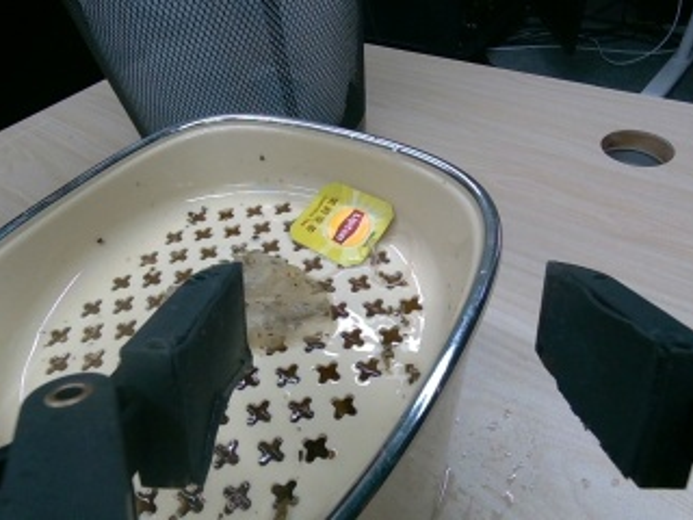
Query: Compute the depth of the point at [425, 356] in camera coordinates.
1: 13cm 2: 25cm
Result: 1
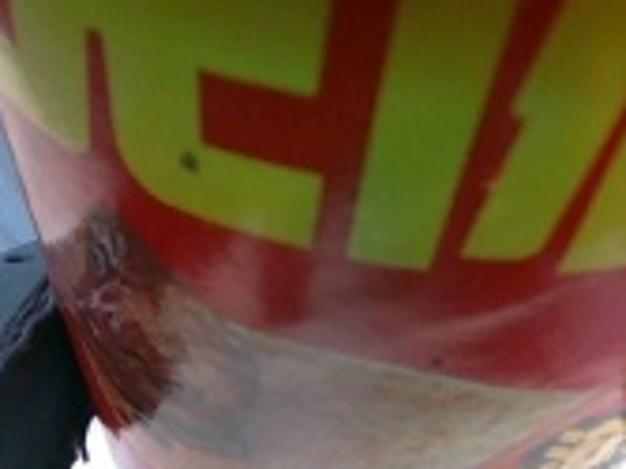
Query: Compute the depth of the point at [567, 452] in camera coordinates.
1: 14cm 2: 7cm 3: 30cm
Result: 2
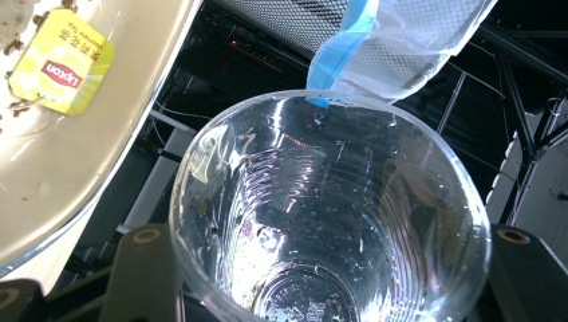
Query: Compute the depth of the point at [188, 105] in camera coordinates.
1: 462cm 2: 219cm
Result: 2
